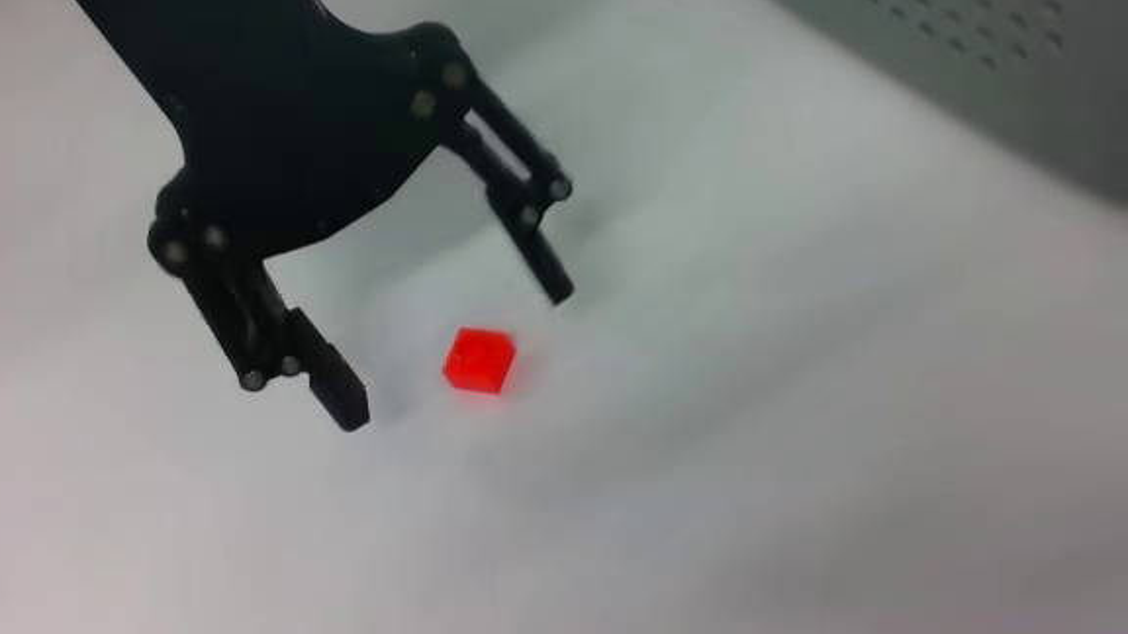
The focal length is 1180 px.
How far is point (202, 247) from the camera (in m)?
0.279
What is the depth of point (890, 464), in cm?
28.8
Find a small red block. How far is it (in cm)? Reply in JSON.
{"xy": [482, 355], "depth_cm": 34.2}
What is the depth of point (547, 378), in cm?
34.0
